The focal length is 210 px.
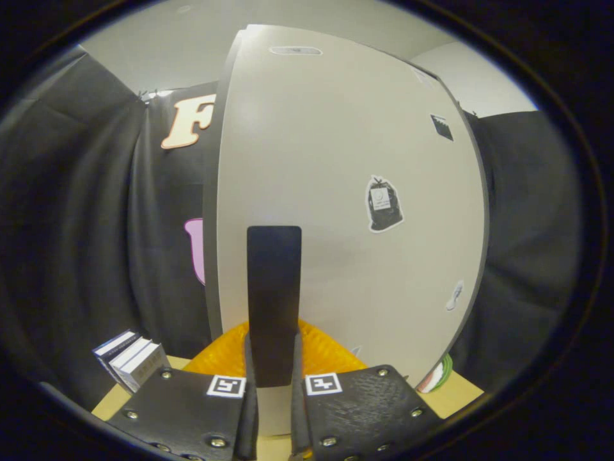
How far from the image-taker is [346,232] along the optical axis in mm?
157

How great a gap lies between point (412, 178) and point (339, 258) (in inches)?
4.27

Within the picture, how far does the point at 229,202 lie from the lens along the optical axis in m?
0.139

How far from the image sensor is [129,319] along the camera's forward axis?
0.458 meters

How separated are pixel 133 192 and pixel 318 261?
0.715 meters

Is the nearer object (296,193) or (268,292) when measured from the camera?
(268,292)

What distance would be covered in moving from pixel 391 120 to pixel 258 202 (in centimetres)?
16.5

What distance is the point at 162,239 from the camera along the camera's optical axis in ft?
1.837

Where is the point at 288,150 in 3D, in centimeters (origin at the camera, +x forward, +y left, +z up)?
(14.8, 1.3, 6.9)

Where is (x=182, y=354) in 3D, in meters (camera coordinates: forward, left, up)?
(0.551, 0.450, -0.538)

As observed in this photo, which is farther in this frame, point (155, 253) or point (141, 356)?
point (155, 253)

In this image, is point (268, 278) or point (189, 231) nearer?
point (268, 278)

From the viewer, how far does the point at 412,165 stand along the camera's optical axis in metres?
0.173

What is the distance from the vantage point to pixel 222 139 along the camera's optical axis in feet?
0.455

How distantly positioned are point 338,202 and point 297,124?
0.080 meters

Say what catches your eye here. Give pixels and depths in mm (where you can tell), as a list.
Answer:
- orange basket (323, 352): 92 mm
- dark bag-shaped sticker (385, 204): 163 mm
- shoe cabinet door (348, 193): 157 mm
- dark vertical handle (274, 300): 108 mm
- wooden table (454, 394)

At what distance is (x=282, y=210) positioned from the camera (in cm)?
14.7

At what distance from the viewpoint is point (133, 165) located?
1.699ft
